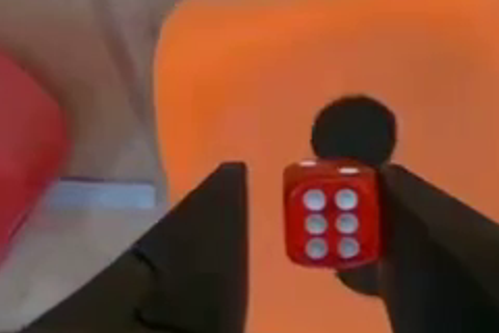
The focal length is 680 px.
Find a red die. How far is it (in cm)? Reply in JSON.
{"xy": [333, 229], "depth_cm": 9.6}
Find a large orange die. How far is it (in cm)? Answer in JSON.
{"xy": [356, 57], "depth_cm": 13.6}
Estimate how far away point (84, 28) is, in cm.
21.7
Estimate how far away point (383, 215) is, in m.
0.10
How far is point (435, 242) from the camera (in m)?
0.08
